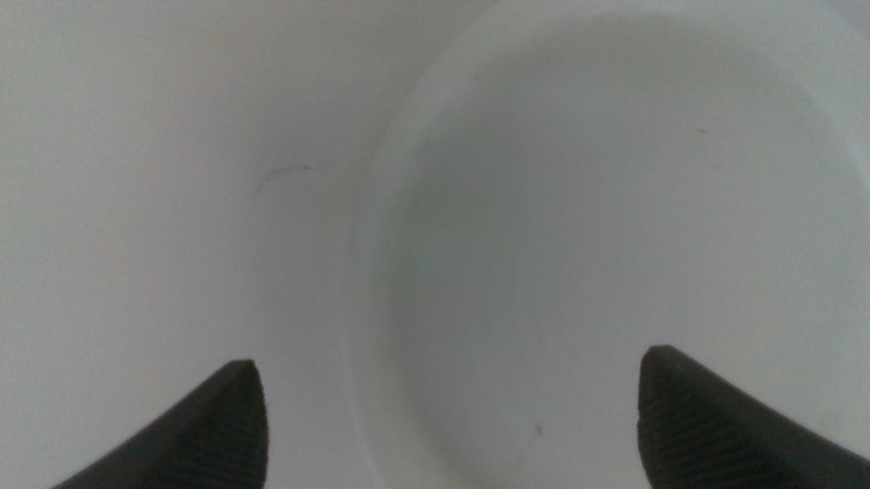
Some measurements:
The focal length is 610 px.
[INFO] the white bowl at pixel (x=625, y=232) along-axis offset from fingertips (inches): 3.0
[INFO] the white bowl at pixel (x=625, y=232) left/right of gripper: right
